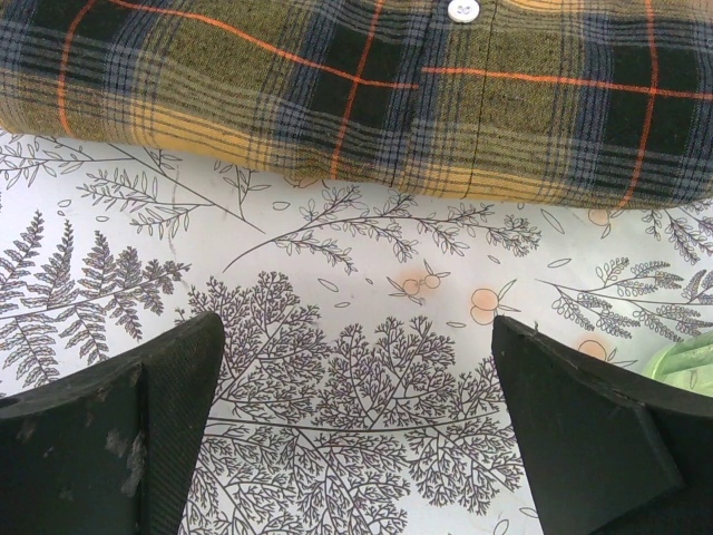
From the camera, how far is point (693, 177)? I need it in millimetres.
157 millimetres
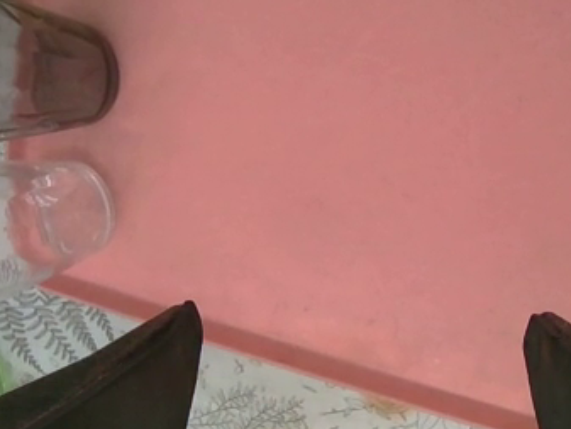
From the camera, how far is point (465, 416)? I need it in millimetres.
335 millimetres
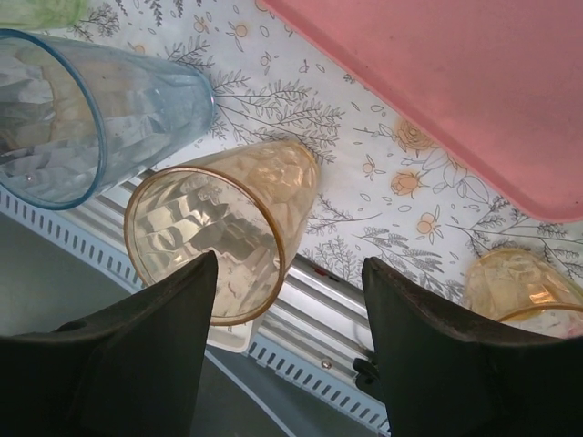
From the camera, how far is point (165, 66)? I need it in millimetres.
227 millimetres
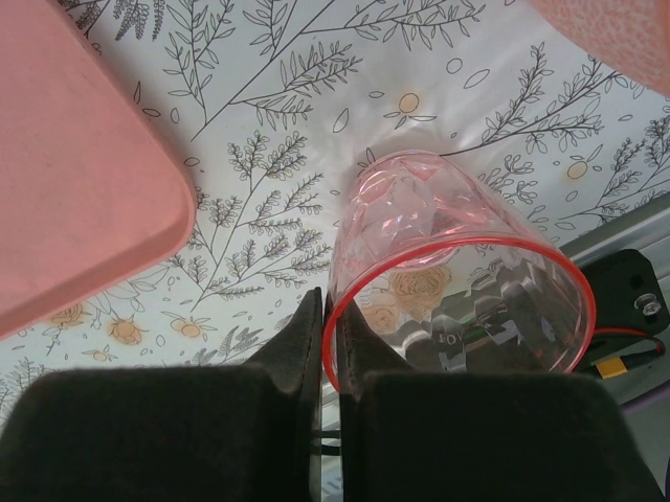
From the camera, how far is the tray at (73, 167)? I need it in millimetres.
179 millimetres
